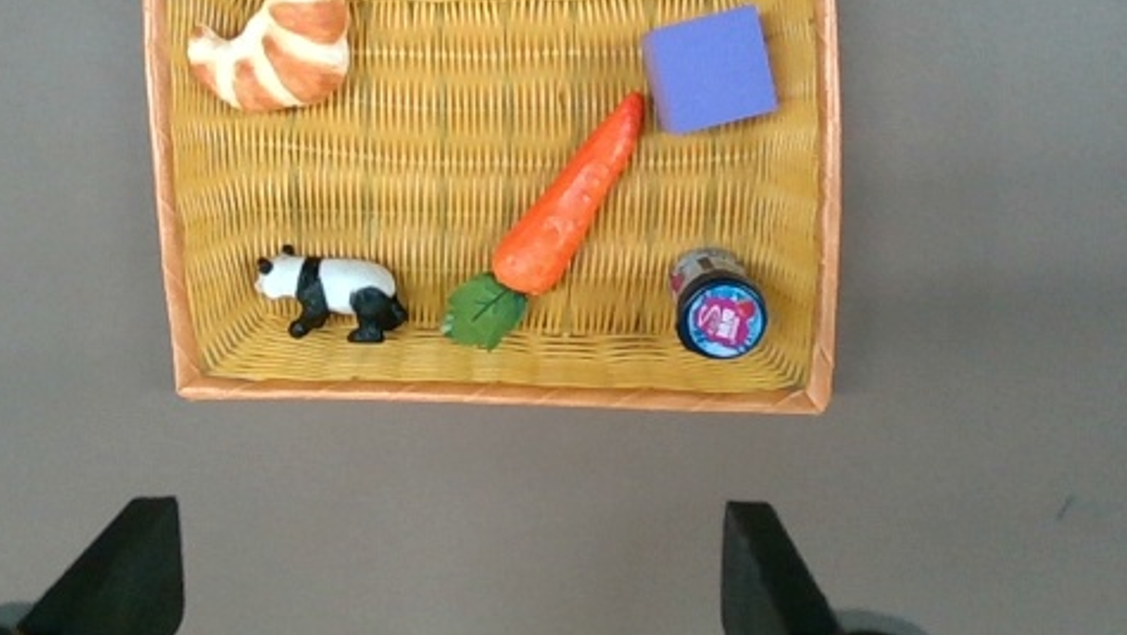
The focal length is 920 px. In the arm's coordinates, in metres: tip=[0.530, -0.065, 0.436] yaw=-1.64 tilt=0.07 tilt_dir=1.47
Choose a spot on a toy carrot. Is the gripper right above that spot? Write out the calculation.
Toy carrot: pixel (536, 250)
Going straight down, the gripper lands at: (539, 253)
Offset right in the image ≈ -0.002 m
Offset up in the image ≈ 0.002 m
Image right, in the arm's axes = (cos(yaw), sin(yaw)) = (cos(-1.64), sin(-1.64)) = (-0.069, -0.998)
Image up, in the arm's axes = (-sin(yaw), cos(yaw)) = (0.998, -0.069)
Move = offset right × image right + offset up × image up = -0.002 × (-0.069, -0.998) + 0.002 × (0.998, -0.069) = (0.002, 0.002) m
New position = tip + move = (0.530, -0.065) + (0.002, 0.002) = (0.532, -0.063) m
Length of the move = √(0.002² + 0.002²) = 0.003 m
Lined up (within 0.02 m)? 0.003 < 0.02, so yes
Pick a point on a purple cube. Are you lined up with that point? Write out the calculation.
Purple cube: pixel (709, 67)
Going straight down, the gripper lands at: (539, 253)
Offset right in the image ≈ 0.098 m
Offset up in the image ≈ 0.108 m
Image right, in the arm's axes = (cos(yaw), sin(yaw)) = (cos(-1.64), sin(-1.64)) = (-0.069, -0.998)
Image up, in the arm's axes = (-sin(yaw), cos(yaw)) = (0.998, -0.069)
Move = offset right × image right + offset up × image up = 0.098 × (-0.069, -0.998) + 0.108 × (0.998, -0.069) = (0.101, -0.105) m
New position = tip + move = (0.530, -0.065) + (0.101, -0.105) = (0.631, -0.170) m
Length of the move = √(0.101² + (-0.105)²) = 0.146 m
Lined up (within 0.02 m)? 0.146 ≥ 0.02, so no
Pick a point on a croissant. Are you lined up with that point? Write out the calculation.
Croissant: pixel (288, 60)
Going straight down, the gripper lands at: (539, 253)
Offset right in the image ≈ -0.147 m
Offset up in the image ≈ 0.119 m
Image right, in the arm's axes = (cos(yaw), sin(yaw)) = (cos(-1.64), sin(-1.64)) = (-0.069, -0.998)
Image up, in the arm's axes = (-sin(yaw), cos(yaw)) = (0.998, -0.069)
Move = offset right × image right + offset up × image up = -0.147 × (-0.069, -0.998) + 0.119 × (0.998, -0.069) = (0.129, 0.138) m
New position = tip + move = (0.530, -0.065) + (0.129, 0.138) = (0.659, 0.073) m
Length of the move = √(0.129² + 0.138²) = 0.189 m
Lined up (within 0.02 m)? 0.189 ≥ 0.02, so no
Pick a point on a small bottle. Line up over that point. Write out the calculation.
Small bottle: pixel (721, 310)
Going straight down, the gripper lands at: (539, 253)
Offset right in the image ≈ 0.102 m
Offset up in the image ≈ -0.026 m
Image right, in the arm's axes = (cos(yaw), sin(yaw)) = (cos(-1.64), sin(-1.64)) = (-0.069, -0.998)
Image up, in the arm's axes = (-sin(yaw), cos(yaw)) = (0.998, -0.069)
Move = offset right × image right + offset up × image up = 0.102 × (-0.069, -0.998) + (-0.026) × (0.998, -0.069) = (-0.033, -0.100) m
New position = tip + move = (0.530, -0.065) + (-0.033, -0.100) = (0.497, -0.165) m
Length of the move = √((-0.033)² + (-0.100)²) = 0.105 m
Lined up before the move (within 0.02 m)? 0.105 ≥ 0.02, so no
